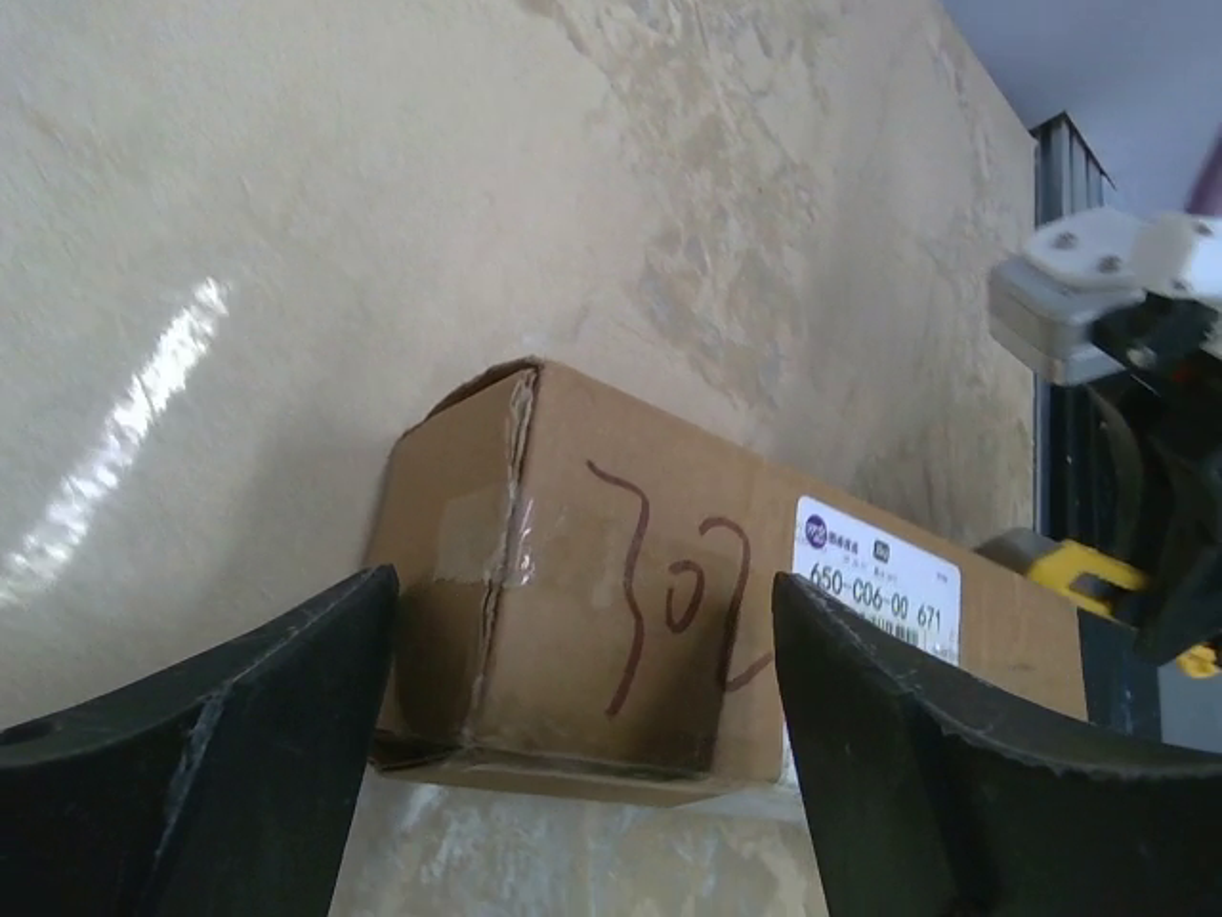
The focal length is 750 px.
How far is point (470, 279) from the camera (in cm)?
21.8
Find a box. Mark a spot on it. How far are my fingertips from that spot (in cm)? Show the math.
Where the fingertips would meet: pixel (582, 587), depth ~ 14.8 cm
Box: pixel (587, 549), depth ~ 13.7 cm
Forward = object depth - fingertip depth = 13.7 - 14.8 = -1.1 cm
Right of the fingertips ~ 0.1 cm
Down from the fingertips ~ -0.9 cm
Straight-line distance = sqrt(forward**2 + right**2 + down**2) = sqrt((-1.1)**2 + 0.1**2 + (-0.9)**2) = 1.4 cm
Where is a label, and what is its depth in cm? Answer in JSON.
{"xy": [902, 587], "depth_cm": 19.4}
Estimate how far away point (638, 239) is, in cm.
26.6
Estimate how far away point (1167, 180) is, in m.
0.632
